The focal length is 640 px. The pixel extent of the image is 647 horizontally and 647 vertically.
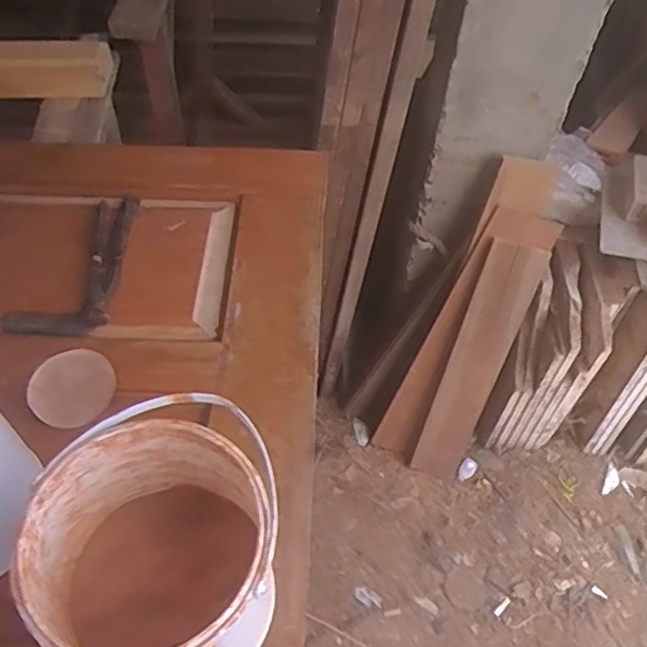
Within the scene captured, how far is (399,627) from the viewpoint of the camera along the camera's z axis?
4.498ft

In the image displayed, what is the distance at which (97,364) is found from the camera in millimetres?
747

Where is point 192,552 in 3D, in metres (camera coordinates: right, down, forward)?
(-0.121, 0.212, 0.595)

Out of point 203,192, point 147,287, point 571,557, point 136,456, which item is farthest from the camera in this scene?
point 571,557

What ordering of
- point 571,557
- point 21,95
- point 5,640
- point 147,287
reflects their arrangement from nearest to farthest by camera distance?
point 5,640
point 147,287
point 21,95
point 571,557

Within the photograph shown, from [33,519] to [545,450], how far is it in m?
1.392

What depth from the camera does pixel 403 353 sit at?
1460mm

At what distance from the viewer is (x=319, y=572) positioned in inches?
55.81

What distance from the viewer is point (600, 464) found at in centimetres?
162.7

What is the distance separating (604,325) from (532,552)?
58.2cm

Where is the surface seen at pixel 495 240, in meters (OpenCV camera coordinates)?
(0.325, -0.157, 1.214)

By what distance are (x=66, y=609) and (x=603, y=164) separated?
3.958ft

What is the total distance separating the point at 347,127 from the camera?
3.485 ft

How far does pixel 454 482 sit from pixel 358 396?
0.320m

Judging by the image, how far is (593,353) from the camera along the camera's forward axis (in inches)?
49.96

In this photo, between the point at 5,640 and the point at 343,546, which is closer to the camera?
the point at 5,640

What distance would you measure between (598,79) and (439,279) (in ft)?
2.196

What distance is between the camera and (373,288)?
1.428 m

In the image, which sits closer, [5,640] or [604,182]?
[5,640]

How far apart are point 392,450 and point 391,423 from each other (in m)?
0.083

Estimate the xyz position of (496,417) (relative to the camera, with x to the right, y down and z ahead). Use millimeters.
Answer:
(403, 220, 1501)

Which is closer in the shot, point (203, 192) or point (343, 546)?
point (203, 192)

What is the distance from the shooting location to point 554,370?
1303 millimetres
